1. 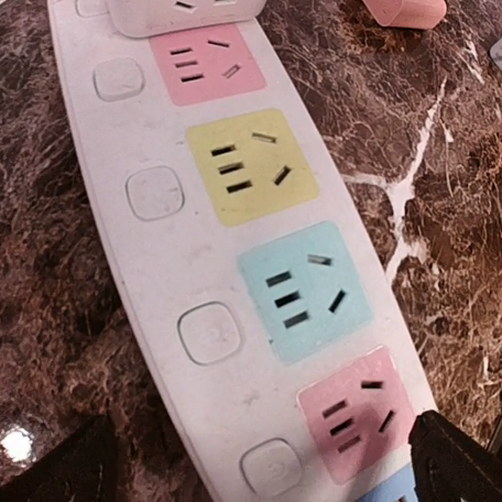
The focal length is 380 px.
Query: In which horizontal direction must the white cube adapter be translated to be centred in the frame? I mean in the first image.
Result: right
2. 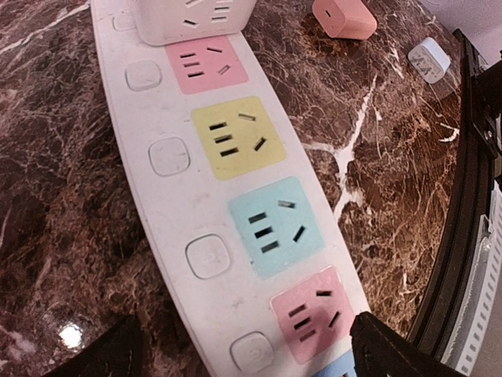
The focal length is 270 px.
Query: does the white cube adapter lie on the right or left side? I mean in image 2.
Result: left
